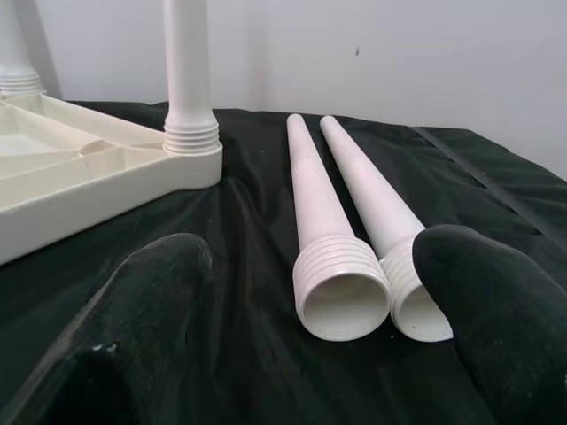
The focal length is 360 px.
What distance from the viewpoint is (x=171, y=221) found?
235 millimetres

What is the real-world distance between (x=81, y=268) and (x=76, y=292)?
0.066ft

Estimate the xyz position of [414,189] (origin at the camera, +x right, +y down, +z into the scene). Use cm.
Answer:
(11.3, -1.8, 31.2)

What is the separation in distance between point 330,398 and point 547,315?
90 mm

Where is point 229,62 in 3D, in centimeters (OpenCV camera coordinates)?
(-7.6, -20.8, 50.6)

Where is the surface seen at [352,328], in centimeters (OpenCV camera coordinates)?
(2.8, 4.9, 15.0)

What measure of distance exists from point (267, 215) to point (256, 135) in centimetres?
18.9

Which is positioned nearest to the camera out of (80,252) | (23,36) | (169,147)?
(80,252)

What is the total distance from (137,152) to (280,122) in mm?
227

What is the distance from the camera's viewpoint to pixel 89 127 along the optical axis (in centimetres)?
36.1

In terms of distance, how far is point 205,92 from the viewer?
0.918ft

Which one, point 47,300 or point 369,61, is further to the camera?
point 369,61

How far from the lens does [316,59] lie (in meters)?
0.507

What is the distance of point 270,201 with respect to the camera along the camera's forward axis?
0.271m

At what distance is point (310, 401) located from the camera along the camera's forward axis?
0.128 m

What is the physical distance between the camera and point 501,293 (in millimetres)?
69

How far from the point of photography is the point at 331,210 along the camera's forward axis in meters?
0.194

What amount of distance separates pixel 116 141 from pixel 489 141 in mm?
445

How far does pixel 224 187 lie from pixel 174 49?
0.107 m

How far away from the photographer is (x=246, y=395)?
12.8cm

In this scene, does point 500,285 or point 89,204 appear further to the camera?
point 89,204

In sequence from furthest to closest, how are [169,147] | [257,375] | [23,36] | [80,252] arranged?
[23,36]
[169,147]
[80,252]
[257,375]

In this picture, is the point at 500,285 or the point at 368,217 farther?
the point at 368,217
